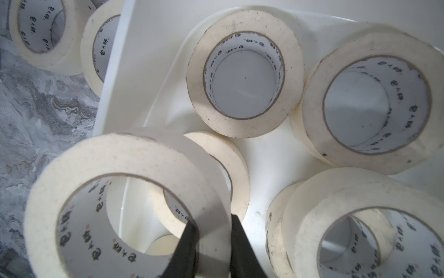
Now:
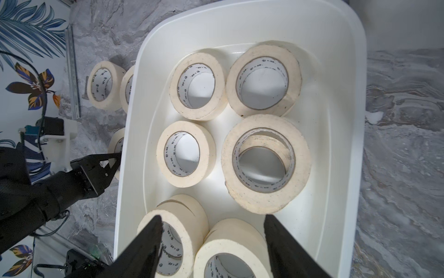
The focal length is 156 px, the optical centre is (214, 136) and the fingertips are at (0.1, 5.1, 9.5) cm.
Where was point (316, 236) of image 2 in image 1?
out of view
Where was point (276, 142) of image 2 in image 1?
[379, 215]
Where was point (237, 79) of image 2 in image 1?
[328, 86]
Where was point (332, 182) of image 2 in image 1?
out of view
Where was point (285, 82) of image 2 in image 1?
[402, 110]
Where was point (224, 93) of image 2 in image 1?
[298, 105]
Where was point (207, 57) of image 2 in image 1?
[277, 25]
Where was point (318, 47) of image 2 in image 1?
out of view
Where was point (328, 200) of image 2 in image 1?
out of view
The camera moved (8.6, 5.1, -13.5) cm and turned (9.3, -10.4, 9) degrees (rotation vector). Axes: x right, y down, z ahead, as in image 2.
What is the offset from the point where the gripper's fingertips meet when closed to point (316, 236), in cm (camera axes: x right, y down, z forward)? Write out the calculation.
Match in image 1: out of view, so can't triangulate
Depth: about 22.2 cm
Right of the camera: about 14.6 cm
Down from the camera: about 13.4 cm
Offset = (right, down, depth) - fingertips = (14.6, 13.4, 22.2) - (0.1, 5.1, 9.5) = (14.5, 8.3, 12.7) cm
Is that point where the fingertips would close? no
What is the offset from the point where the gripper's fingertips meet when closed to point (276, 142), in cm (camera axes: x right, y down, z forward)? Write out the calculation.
Match in image 1: (379, 215)
Lens distortion: small
With the camera's turn undone = (379, 215) rotated by (-9.3, 10.4, -9) degrees = (499, 238)
Disparity in x = 499 - 276 = 223 px
Pixels from centre = 499 - 214 = 285 px
Depth = (focal length * move right - pixels from centre * move ahead) / disparity = (156 * 8.6 - 285 * (-13.5)) / 223 = (1341.6 - (-3847.5)) / 223 = 5189.1 / 223 = 23.3 cm
Right of the camera = (x - centre x) * depth / focal length = (276 - 214) * 23.3 / 156 = 9.3 cm
Down from the camera = (y - centre y) * depth / focal length = (142 - 136) * 23.3 / 156 = 0.9 cm
Offset = (right, down, depth) - fingertips = (9.3, 0.9, 23.3) - (0.1, 5.1, 9.5) = (9.2, -4.2, 13.8) cm
Is that point where the fingertips would close? no
